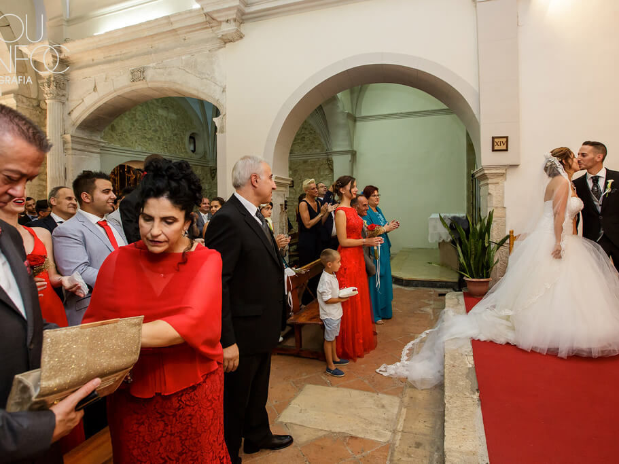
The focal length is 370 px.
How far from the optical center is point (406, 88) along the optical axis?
10800 mm

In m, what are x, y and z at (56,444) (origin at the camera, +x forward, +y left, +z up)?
(1.09, 0.75, -0.63)

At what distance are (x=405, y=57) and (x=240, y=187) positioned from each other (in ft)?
13.7

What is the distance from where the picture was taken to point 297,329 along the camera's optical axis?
3.81 metres

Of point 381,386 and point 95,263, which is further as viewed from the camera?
point 381,386

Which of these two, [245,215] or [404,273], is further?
[404,273]

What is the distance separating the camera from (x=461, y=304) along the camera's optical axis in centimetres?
465

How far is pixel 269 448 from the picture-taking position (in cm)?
235

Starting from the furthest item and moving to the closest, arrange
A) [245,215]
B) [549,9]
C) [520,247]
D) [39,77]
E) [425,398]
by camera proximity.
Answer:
[39,77]
[549,9]
[520,247]
[425,398]
[245,215]

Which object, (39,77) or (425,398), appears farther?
(39,77)

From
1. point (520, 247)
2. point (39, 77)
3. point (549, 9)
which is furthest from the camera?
point (39, 77)

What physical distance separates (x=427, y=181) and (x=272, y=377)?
8696mm

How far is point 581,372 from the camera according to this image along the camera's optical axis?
2.79m

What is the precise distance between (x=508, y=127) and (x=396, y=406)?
389 centimetres

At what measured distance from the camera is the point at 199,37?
611 centimetres

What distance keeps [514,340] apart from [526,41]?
387 centimetres

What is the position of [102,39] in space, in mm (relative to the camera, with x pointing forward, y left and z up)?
(6612, 3739, 3479)

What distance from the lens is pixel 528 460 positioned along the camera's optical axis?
1908mm

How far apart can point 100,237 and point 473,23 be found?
521 cm

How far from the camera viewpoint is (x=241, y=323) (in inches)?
79.4

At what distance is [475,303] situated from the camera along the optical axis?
4725 mm

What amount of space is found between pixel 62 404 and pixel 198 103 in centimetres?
1212

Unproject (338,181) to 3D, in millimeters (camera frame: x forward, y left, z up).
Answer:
(3927, -303, 542)
